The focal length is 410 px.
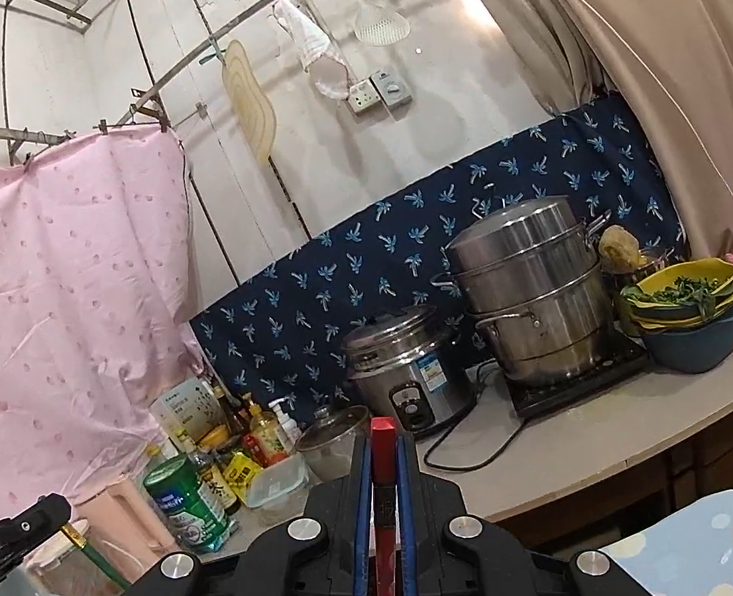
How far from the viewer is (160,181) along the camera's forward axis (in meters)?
1.173

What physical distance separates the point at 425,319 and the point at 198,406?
0.737m

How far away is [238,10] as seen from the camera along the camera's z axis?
3.819 ft

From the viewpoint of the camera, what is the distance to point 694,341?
50.9cm

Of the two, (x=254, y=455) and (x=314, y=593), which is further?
(x=254, y=455)

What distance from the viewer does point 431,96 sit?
1114mm

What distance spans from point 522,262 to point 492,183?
0.418 metres

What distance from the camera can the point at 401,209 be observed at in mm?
1057

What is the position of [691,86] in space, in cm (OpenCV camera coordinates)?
(79.2, -56.9, 68.3)

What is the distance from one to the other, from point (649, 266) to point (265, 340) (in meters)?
1.047

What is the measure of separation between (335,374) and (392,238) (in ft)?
1.449

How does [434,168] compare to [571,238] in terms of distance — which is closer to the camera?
[571,238]

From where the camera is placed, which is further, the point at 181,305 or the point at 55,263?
the point at 181,305

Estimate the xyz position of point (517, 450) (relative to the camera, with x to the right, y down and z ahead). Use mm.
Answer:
(259, 256, 632)

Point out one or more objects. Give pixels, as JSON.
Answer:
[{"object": "green chopstick", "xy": [99, 559]}]

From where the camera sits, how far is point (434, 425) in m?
0.828

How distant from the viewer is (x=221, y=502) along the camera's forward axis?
32.81 inches

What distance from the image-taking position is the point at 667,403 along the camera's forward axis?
0.516 meters
